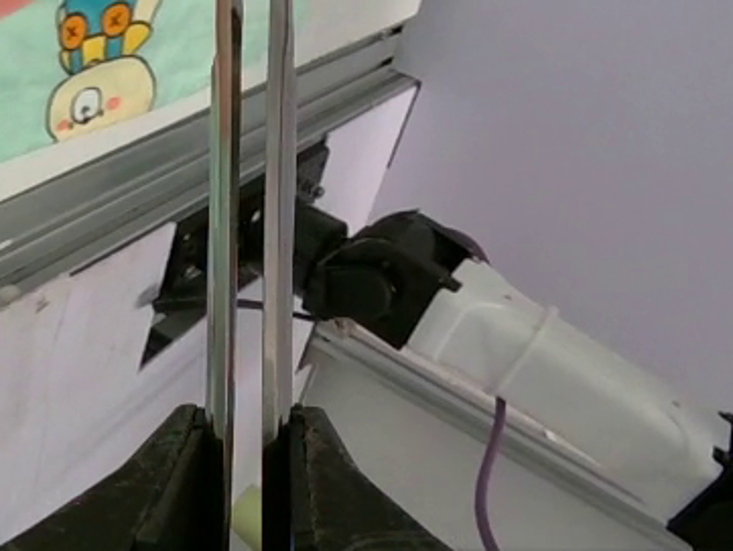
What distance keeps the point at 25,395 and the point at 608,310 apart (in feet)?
1.950

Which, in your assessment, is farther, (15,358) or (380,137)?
(380,137)

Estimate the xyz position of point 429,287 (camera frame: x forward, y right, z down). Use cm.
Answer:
(50.8, 3.8, 0.8)

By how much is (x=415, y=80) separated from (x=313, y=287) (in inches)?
13.44

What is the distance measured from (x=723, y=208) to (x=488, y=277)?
1.072ft

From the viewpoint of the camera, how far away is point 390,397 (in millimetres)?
952

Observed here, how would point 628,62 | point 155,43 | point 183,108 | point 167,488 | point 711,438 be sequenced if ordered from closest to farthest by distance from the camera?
point 167,488, point 155,43, point 183,108, point 711,438, point 628,62

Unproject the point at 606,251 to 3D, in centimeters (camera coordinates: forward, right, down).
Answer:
(80.0, 22.9, -2.2)

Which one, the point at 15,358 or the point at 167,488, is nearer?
the point at 167,488

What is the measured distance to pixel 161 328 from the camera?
1.754 ft

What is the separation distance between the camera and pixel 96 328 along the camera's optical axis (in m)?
0.446

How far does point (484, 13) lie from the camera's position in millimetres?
750

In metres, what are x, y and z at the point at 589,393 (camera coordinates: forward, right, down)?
(0.500, 0.135, 0.073)

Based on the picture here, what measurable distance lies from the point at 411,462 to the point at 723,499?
527 millimetres

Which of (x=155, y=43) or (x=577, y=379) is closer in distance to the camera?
(x=155, y=43)

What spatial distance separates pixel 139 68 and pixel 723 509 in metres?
0.404

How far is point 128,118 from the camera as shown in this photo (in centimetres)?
38.1

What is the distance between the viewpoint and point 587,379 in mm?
500

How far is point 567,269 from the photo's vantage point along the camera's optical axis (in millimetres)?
823

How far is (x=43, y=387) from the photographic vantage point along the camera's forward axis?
418 mm

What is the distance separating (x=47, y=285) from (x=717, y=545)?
0.408 metres

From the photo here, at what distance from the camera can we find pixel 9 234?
0.345 metres

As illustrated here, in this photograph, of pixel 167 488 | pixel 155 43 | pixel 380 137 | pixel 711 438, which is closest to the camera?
pixel 167 488
